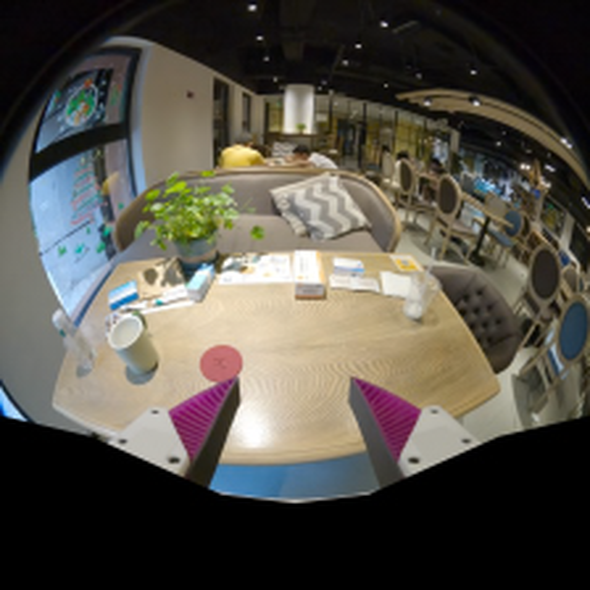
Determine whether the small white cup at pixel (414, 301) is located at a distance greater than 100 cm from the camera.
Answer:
no
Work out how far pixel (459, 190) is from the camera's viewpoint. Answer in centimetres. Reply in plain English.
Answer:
Estimated at 168.9 cm.
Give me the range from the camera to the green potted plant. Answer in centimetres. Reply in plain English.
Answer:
The green potted plant sits about 53.4 cm away.
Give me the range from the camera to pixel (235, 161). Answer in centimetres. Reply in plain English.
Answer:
Depth: 193.1 cm.
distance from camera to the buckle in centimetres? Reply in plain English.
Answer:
The camera can't see the buckle from here.
